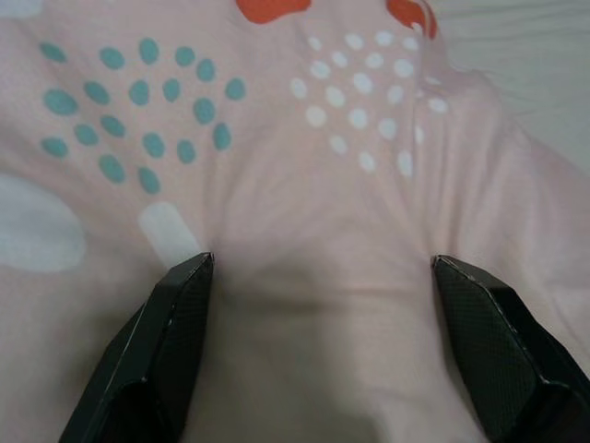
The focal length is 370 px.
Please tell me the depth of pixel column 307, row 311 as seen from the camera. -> about 10.2cm
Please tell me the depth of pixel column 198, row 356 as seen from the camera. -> about 9.2cm
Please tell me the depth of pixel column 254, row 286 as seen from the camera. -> about 10.4cm
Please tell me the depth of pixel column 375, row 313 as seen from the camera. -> about 10.2cm
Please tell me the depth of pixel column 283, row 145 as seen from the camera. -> about 11.1cm
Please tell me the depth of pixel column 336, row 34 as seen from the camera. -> about 11.9cm
